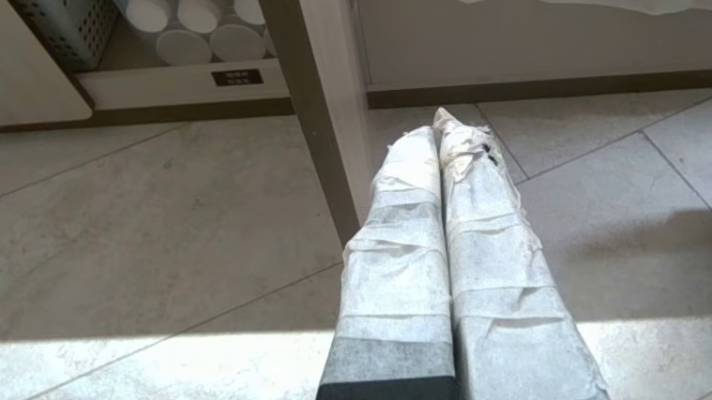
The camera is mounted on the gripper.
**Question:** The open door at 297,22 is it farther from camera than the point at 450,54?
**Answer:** no

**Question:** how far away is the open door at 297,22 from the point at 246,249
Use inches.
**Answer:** approximately 17.0 inches

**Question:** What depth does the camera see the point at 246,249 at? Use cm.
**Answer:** approximately 82.7 centimetres

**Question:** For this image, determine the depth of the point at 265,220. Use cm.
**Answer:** approximately 84.8 centimetres

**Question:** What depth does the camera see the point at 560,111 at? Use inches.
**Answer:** approximately 34.7 inches

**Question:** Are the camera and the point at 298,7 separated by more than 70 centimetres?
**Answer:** no

